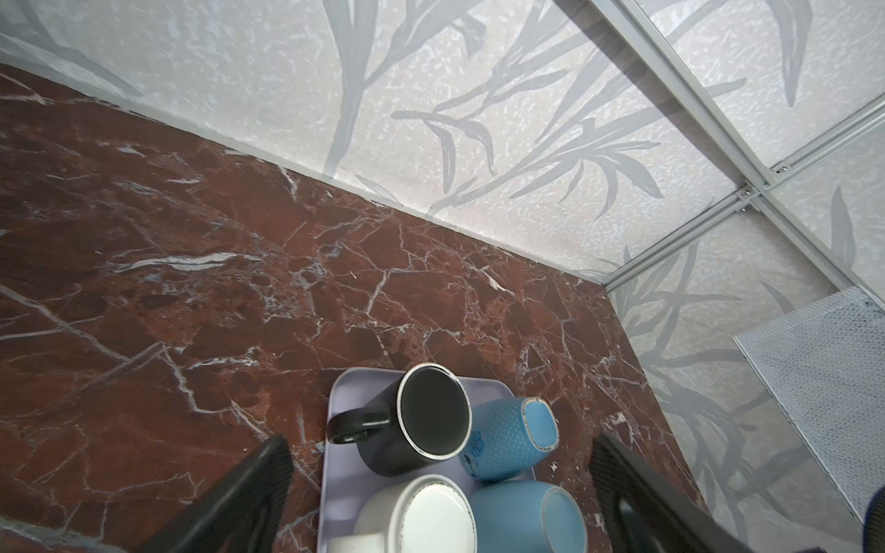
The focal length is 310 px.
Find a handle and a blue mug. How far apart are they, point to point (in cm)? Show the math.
Handle: at (351, 425), depth ≈ 25.6 cm
Blue mug: at (514, 434), depth ≈ 32.3 cm
Difference in the image plane ≈ 15.5 cm
Depth difference = 32.3 - 25.6 = 6.7 cm
Distance = √(difference in the image plane² + depth difference²) = √(15.5² + 6.7²) = 16.9 cm
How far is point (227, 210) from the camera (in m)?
0.382
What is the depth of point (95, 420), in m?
0.235
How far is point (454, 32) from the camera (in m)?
0.405
